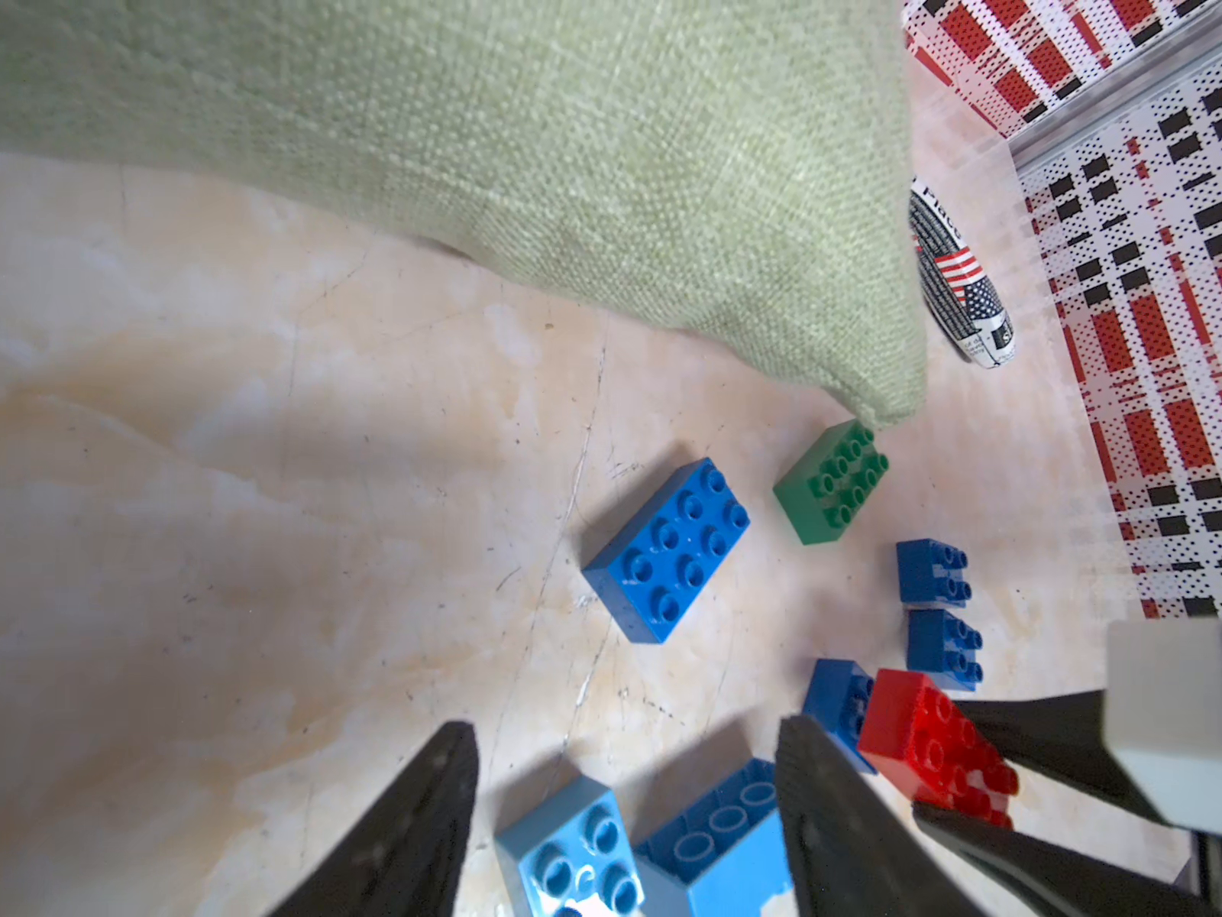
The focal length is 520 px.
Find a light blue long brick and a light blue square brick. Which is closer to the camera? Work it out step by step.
Light blue long brick: pixel (718, 834), depth ~ 16.8 cm
Light blue square brick: pixel (573, 850), depth ~ 14.2 cm
Comparison: 14.2 < 16.8
Closer: light blue square brick
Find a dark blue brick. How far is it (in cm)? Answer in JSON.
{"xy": [840, 708], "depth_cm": 21.7}
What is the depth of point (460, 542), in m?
0.164
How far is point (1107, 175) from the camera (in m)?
0.603
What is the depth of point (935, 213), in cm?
35.3
